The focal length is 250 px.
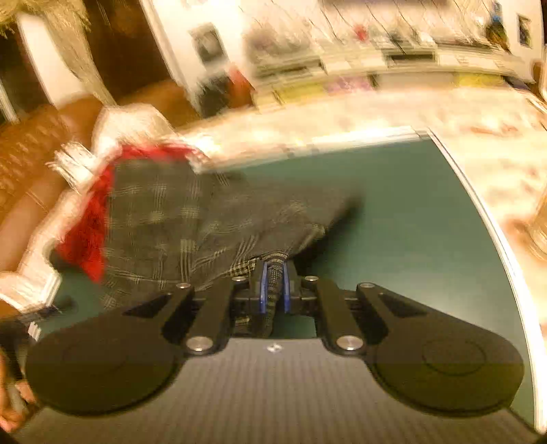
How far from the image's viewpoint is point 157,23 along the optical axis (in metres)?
1.86

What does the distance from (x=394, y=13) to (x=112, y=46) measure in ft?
10.09

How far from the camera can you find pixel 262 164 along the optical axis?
50.6 centimetres

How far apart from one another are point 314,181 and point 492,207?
0.31 meters

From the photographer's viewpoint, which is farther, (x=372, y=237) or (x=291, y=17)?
(x=291, y=17)

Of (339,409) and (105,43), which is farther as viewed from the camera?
(105,43)

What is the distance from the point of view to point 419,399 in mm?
33

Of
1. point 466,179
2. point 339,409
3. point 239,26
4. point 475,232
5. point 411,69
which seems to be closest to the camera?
point 339,409

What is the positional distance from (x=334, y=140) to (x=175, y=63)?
2462 millimetres

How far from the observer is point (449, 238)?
10.65 inches

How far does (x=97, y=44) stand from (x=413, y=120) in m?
3.52

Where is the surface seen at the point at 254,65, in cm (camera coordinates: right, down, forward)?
(-20.0, -131.5, 203.8)

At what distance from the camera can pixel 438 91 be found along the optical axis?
23.37 inches

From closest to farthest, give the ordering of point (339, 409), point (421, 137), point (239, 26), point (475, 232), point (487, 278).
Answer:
point (339, 409)
point (487, 278)
point (475, 232)
point (421, 137)
point (239, 26)

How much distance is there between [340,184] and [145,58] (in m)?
2.90

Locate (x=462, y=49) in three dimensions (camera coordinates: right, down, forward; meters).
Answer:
(1.465, -1.262, 1.272)

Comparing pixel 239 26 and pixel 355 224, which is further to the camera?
pixel 239 26

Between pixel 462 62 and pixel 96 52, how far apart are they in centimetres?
393.6

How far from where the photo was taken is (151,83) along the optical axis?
7.887 feet

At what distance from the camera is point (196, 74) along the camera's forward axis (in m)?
2.22

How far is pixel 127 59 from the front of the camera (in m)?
2.22

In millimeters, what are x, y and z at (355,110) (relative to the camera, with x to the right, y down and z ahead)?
(206, -259, 605)

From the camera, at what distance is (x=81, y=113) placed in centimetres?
140.2
